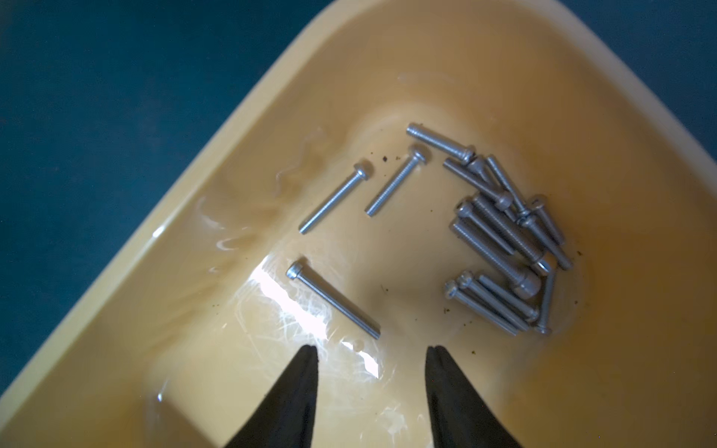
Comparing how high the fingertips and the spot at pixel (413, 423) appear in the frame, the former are higher.
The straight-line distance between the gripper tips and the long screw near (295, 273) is 5.7 cm.
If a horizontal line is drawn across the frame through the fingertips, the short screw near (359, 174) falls above it.
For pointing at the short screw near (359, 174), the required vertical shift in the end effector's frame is up.
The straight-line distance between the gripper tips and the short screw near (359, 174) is 8.1 cm.
